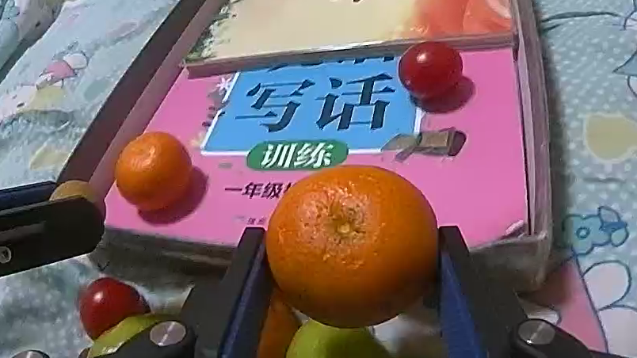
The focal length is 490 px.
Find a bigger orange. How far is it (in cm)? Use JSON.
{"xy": [352, 244], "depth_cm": 9.9}
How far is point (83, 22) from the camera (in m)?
0.403
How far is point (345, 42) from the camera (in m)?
0.274
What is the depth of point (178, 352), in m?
0.072
